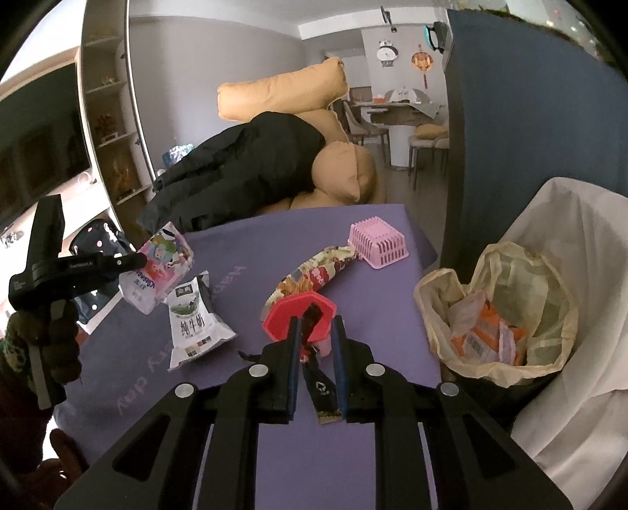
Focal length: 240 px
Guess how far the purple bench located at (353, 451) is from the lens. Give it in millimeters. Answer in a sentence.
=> The camera sees the purple bench located at (353, 451) at a depth of 134 mm.
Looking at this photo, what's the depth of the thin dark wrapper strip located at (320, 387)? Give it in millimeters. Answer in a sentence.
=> Seen from the camera, the thin dark wrapper strip located at (320, 387) lies at a depth of 160 mm.
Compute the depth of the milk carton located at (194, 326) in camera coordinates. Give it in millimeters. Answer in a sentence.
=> From the viewpoint of this photo, the milk carton located at (194, 326) is 239 mm away.
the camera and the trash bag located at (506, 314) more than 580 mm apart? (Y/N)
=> N.
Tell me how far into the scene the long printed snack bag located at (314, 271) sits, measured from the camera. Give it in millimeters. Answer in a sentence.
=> The long printed snack bag located at (314, 271) is at a depth of 273 mm.
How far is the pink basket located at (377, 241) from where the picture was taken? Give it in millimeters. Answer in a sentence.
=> The camera is separated from the pink basket located at (377, 241) by 300 mm.
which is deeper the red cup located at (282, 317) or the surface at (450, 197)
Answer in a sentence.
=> Of the red cup located at (282, 317) and the surface at (450, 197), the camera is farther from the surface at (450, 197).
